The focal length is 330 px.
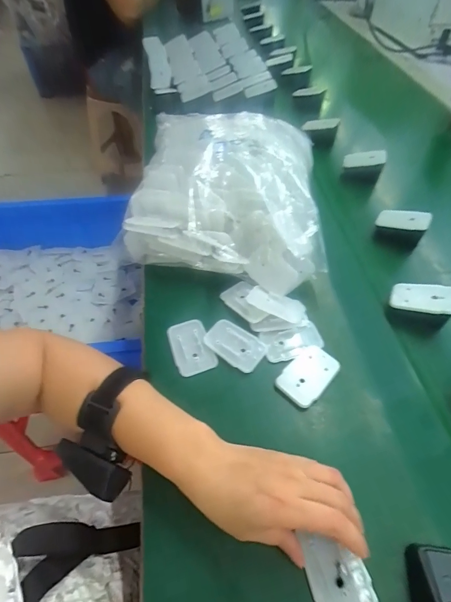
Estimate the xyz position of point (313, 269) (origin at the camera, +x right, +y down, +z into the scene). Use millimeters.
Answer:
(108, -39, 410)

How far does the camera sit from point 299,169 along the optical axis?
43.8 cm

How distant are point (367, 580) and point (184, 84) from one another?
0.828 metres

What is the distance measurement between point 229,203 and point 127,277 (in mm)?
387

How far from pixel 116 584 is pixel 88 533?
0.172 feet

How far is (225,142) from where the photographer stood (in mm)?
450

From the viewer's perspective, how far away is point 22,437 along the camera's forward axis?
744 mm

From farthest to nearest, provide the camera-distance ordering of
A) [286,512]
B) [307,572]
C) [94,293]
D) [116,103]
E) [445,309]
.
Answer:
[116,103], [94,293], [445,309], [307,572], [286,512]

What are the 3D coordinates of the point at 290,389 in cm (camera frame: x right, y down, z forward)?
(6.9, 9.3, 35.0)

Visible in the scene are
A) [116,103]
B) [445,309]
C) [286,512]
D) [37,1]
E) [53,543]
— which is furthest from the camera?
[37,1]

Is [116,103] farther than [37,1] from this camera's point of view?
No

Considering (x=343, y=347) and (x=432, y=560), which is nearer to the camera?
(x=432, y=560)

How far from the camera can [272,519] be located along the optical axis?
0.786 ft

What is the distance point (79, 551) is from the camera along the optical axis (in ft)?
1.002

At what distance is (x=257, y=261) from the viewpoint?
0.423 m

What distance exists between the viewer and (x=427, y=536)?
0.283 metres

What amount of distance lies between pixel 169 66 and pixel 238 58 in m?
0.168

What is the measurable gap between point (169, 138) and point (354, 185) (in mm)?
318

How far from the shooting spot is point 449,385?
36.7 centimetres

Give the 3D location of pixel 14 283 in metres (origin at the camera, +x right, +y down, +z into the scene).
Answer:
(-0.421, -0.035, 0.667)

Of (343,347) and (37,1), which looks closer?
(343,347)

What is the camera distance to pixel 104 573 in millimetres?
320

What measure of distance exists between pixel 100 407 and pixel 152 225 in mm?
227
